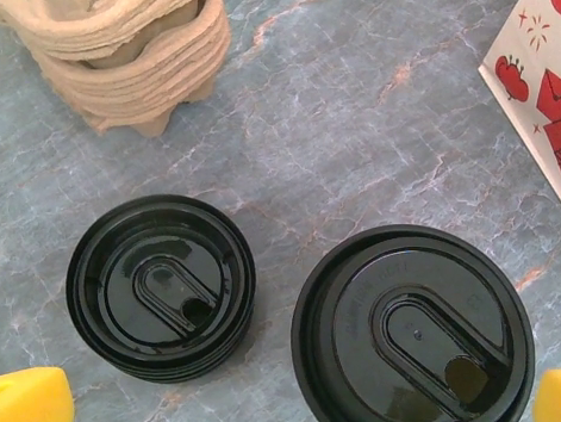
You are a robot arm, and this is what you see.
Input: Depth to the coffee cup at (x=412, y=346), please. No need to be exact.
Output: 0.16m
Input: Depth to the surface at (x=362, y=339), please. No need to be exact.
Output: 0.16m
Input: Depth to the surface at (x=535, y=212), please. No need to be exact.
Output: 0.30m
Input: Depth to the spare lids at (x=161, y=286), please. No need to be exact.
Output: 0.24m
